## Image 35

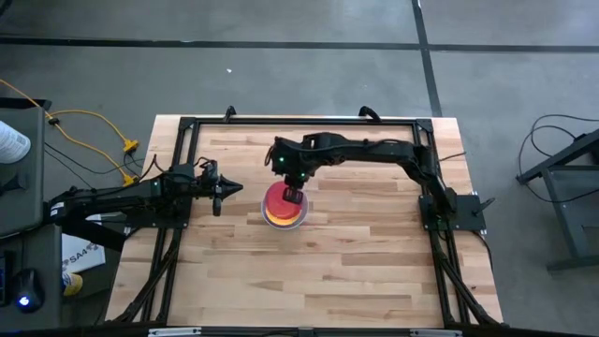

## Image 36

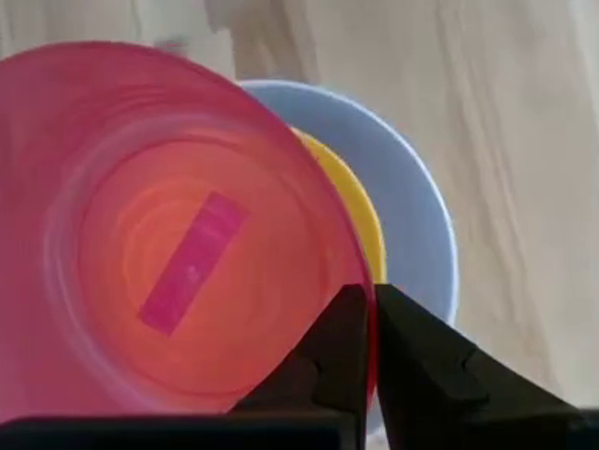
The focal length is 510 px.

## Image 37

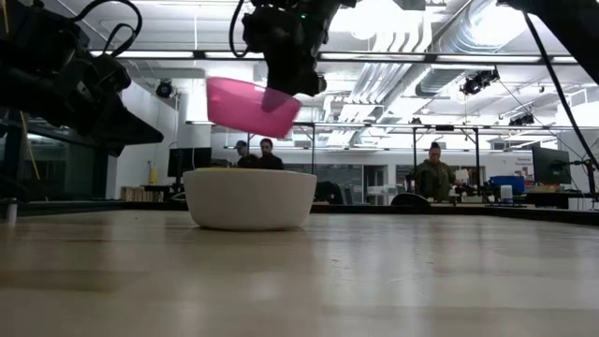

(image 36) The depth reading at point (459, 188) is 257 mm.
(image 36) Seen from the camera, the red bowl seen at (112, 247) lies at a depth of 152 mm.
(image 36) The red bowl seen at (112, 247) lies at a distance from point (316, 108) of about 100 mm.
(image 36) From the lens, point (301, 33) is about 273 mm away.
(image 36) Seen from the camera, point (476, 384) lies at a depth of 63 mm.
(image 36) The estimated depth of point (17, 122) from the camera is 127 mm.
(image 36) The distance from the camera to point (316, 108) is 209 mm.
